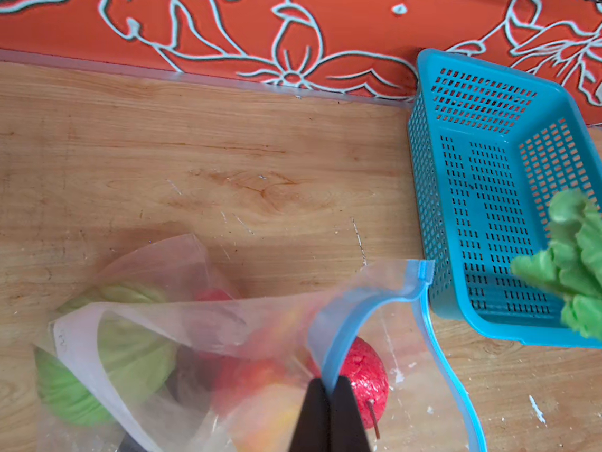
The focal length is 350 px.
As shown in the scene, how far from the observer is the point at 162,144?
17.24 inches

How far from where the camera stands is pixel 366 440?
7.5 cm

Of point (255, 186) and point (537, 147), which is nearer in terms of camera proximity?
point (255, 186)

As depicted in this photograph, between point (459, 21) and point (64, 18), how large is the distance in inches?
19.90

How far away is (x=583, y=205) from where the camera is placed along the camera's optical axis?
195mm

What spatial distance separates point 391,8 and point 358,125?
153 millimetres

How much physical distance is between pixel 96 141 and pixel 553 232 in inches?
17.89

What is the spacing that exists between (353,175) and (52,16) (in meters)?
0.41

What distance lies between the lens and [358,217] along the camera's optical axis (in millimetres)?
459

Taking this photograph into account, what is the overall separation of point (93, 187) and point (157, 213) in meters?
0.07

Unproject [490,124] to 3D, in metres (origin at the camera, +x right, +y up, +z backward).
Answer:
(0.313, 0.156, -0.549)

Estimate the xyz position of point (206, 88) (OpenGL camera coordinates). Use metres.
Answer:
(-0.127, 0.179, -0.484)

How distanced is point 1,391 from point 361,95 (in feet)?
1.76

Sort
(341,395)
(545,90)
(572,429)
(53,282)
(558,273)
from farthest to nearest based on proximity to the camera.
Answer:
(545,90)
(572,429)
(53,282)
(558,273)
(341,395)

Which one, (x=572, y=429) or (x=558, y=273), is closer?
(x=558, y=273)

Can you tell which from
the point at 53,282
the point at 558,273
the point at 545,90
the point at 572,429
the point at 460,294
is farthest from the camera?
the point at 545,90

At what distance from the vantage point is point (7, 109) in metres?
0.41

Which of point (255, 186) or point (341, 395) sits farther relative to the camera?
point (255, 186)

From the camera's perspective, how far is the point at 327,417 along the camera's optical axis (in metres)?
0.08

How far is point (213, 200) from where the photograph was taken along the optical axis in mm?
426

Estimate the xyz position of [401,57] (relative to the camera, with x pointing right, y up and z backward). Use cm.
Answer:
(15.3, 23.7, -50.7)

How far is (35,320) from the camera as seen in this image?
0.35 metres

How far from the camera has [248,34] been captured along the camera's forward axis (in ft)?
1.50
